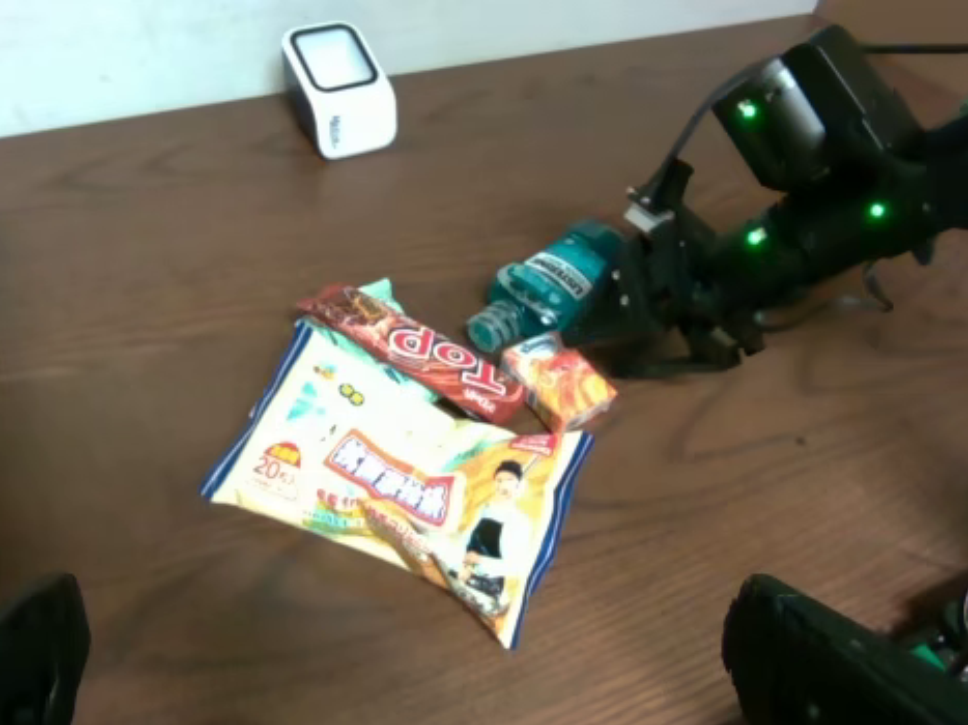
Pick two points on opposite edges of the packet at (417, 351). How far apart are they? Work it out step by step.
Real span ≈ 16.8 cm
Opposite edges: (320, 295), (517, 409)
Span in pixels = √((517 − 320)² + (409 − 295)²) = 228 px
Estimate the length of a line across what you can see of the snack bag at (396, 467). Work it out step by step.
Real span ≈ 20.7 cm
Opposite edges: (261, 400), (555, 545)
Span in pixels = √((555 − 261)² + (545 − 400)²) = 328 px
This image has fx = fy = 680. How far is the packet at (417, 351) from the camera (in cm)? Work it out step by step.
Depth = focal length × real span ÷ span in pixels = 680 × 16.8 ÷ 228 = 50.1 cm
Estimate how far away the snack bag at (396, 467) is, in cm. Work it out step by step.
Depth = focal length × real span ÷ span in pixels = 680 × 20.7 ÷ 328 = 42.9 cm
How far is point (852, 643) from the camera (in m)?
0.071
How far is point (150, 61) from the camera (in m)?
0.692
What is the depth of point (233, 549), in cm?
42.2
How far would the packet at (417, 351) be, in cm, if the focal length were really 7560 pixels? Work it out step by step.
Depth = focal length × real span ÷ span in pixels = 7560 × 16.8 ÷ 228 = 557.1 cm
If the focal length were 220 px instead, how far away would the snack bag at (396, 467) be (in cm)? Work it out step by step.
Depth = focal length × real span ÷ span in pixels = 220 × 20.7 ÷ 328 = 13.9 cm
